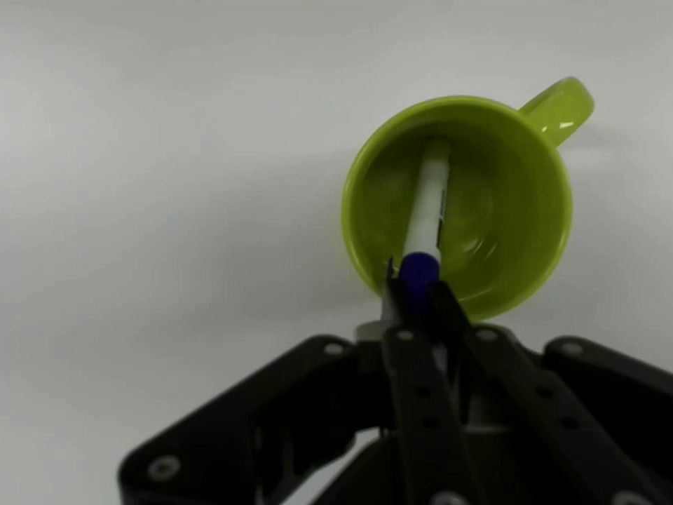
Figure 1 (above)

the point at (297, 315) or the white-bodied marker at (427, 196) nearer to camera the white-bodied marker at (427, 196)
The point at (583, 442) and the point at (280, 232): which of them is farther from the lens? the point at (280, 232)
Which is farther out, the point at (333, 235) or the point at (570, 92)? the point at (333, 235)
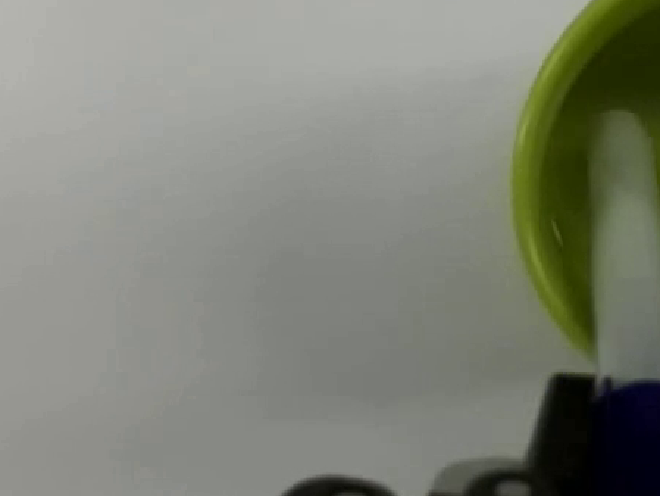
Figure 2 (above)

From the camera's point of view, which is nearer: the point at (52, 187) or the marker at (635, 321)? the marker at (635, 321)
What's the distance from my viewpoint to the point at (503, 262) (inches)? 11.4 inches
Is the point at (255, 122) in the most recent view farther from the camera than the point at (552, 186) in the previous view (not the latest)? yes
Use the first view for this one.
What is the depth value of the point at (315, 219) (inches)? 11.5 inches
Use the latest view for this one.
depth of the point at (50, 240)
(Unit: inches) 12.2 inches
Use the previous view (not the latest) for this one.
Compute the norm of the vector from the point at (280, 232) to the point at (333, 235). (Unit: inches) 1.2 inches
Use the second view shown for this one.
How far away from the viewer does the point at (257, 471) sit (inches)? 12.0 inches
